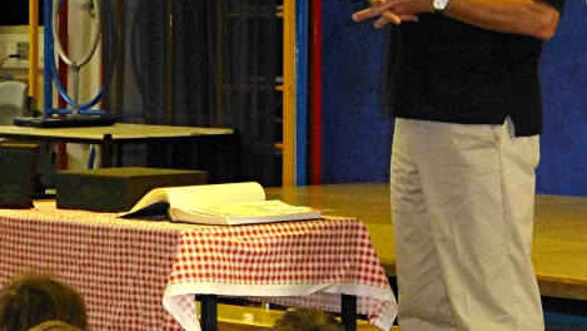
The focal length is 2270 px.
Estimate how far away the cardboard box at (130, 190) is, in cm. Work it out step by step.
Opposite edges: (54, 187), (207, 181)
Physical span ≈ 33.9 cm
Span in the image = √((207 − 54)² + (187 − 181)²) = 153 px
Distance from the camera = focal length × physical span / span in the image = 2270 × 33.9 / 153 = 503.0 cm
